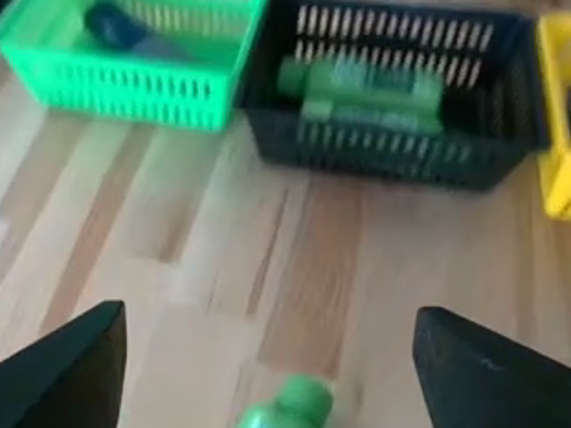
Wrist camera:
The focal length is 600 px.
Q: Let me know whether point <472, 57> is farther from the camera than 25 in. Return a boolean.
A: false
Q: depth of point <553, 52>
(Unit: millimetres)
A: It's about 365 mm away.
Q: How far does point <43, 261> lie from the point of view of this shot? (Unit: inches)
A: 12.1 in from the camera.
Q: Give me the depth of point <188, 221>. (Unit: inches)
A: Close to 12.9 in.
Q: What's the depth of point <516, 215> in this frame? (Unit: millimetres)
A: The depth is 339 mm.
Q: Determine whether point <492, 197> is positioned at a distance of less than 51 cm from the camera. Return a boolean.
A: true
